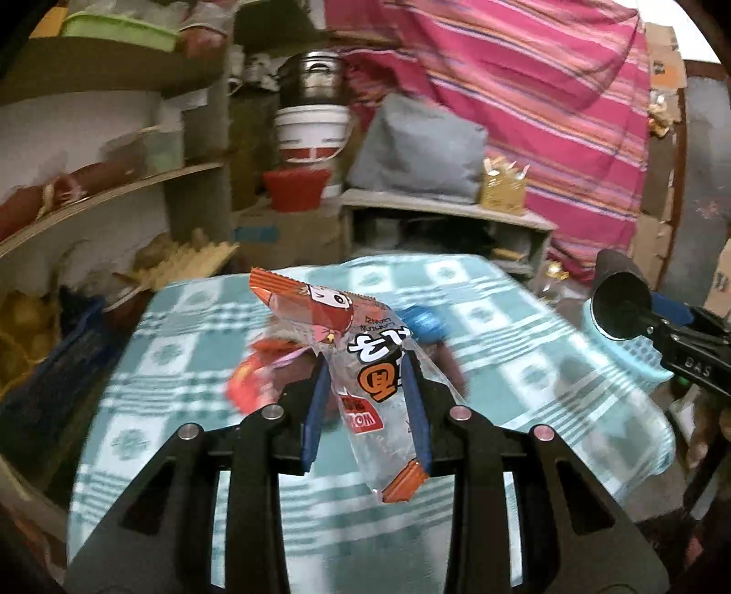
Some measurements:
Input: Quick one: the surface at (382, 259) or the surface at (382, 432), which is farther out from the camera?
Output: The surface at (382, 259)
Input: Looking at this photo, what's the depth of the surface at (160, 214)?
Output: Approx. 0.739 metres
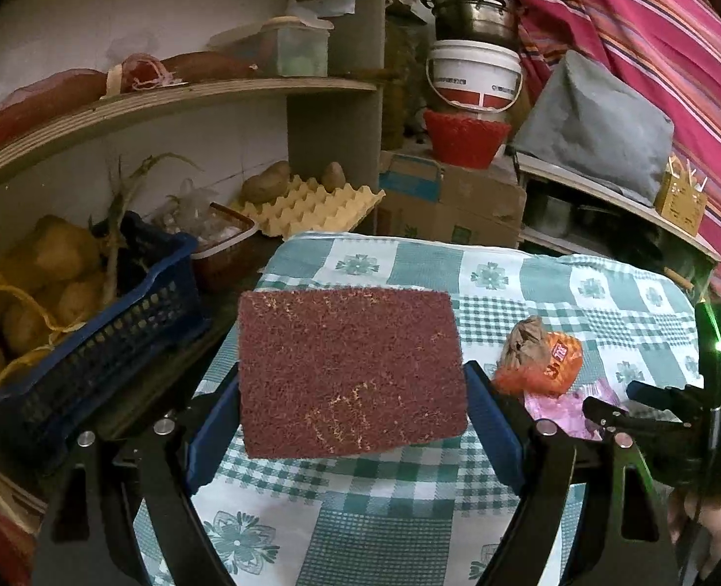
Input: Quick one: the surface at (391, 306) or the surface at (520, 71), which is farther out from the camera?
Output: The surface at (520, 71)
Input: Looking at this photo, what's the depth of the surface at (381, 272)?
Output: Approx. 0.342 metres
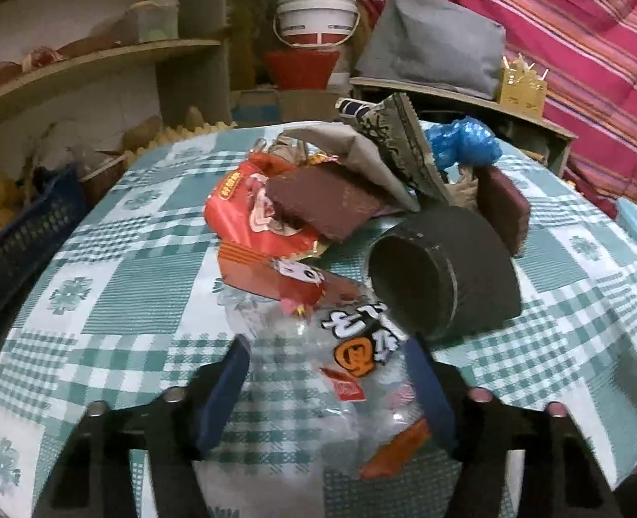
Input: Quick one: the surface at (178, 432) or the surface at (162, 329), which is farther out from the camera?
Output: The surface at (162, 329)
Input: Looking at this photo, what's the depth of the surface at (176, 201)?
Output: Approx. 0.271 metres
